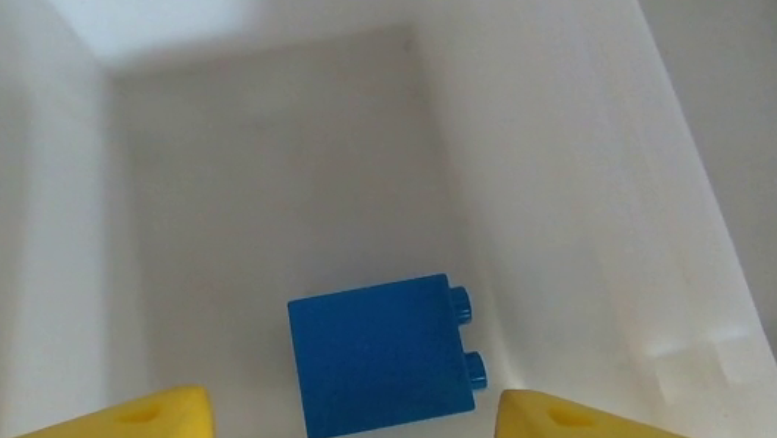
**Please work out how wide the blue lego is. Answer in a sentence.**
Side to side, the width of the blue lego is about 1.5 inches.

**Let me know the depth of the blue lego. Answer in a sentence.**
The range from the camera to the blue lego is 5.2 inches.

